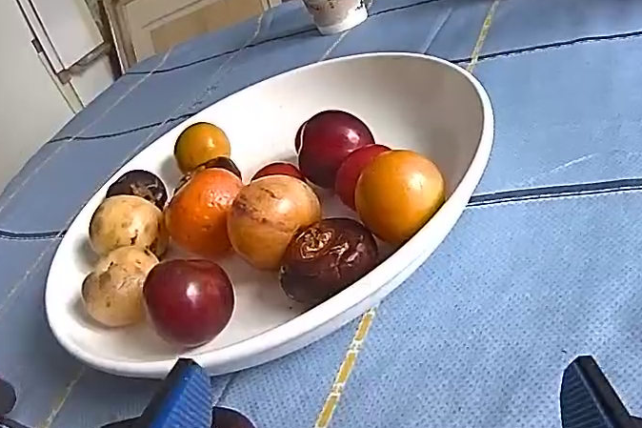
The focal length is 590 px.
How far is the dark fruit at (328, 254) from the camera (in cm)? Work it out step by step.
Real span ≈ 4.2 cm
Endpoints: (280, 284), (369, 231)
Span in the image = √((369 - 280)² + (284 - 231)²) = 104 px
Depth = focal length × real span / span in the image = 590 × 4.2 / 104 = 23.8 cm
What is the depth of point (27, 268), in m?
0.404
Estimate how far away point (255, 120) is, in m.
0.396
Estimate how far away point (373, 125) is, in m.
0.355
